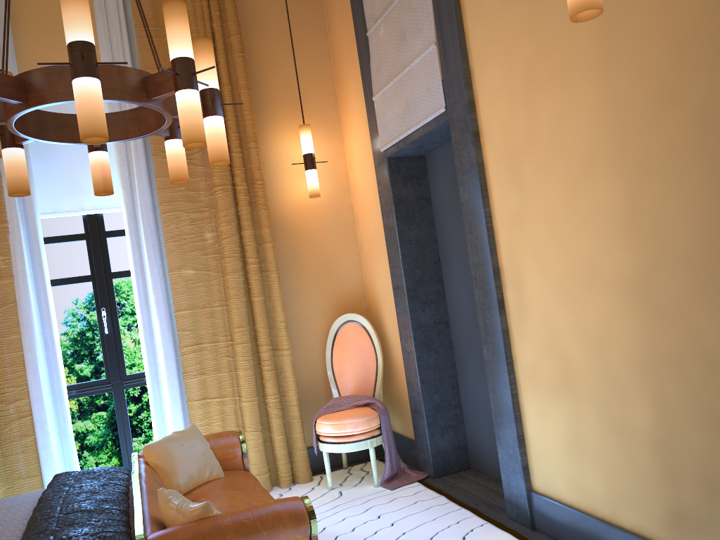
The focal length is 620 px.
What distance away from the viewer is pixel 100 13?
4.23 m

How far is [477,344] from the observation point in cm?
395

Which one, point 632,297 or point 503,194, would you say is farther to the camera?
point 503,194

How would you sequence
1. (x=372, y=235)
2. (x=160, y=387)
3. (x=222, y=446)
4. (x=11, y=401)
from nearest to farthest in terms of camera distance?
1. (x=222, y=446)
2. (x=11, y=401)
3. (x=160, y=387)
4. (x=372, y=235)

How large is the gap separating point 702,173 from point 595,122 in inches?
20.4

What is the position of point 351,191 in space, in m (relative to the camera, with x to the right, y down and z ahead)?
(-0.06, -0.72, 4.91)

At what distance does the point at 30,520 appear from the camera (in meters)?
2.53

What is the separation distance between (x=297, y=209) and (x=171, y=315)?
4.02 ft

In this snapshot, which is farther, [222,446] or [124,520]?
[222,446]

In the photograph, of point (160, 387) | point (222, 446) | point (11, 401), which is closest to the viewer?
point (222, 446)

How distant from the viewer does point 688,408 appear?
2.19 meters

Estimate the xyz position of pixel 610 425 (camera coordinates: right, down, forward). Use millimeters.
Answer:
(1031, 584, 2564)

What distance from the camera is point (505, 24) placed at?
9.32ft

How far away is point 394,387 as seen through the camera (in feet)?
15.3

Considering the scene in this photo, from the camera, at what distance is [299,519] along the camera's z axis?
2248 millimetres

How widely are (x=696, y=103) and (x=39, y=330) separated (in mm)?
3816

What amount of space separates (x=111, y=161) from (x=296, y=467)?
2.57 m

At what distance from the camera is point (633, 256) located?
2.32 m

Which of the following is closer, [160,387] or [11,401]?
[11,401]

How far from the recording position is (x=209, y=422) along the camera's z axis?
4310 mm

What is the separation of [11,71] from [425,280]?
3.01 meters

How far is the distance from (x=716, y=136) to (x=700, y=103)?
0.13 meters

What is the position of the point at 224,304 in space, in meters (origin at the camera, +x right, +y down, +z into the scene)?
(-0.95, 0.15, 4.38)
